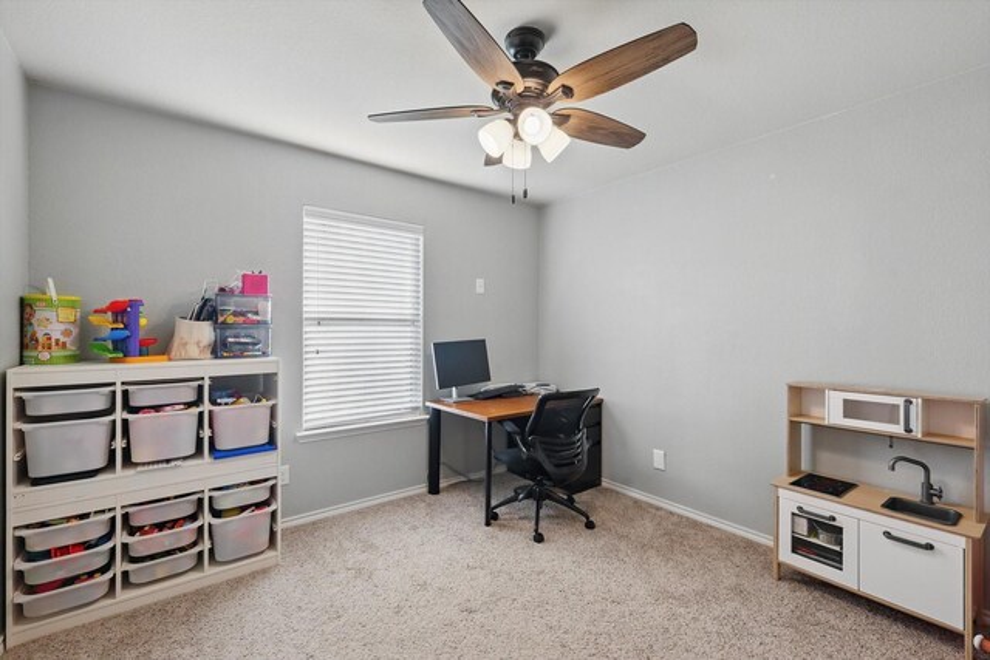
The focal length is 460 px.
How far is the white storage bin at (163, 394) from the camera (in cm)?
225.2
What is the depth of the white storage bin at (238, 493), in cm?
243.7
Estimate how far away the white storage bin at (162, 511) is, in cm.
222.9
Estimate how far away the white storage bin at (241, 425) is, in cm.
245.7
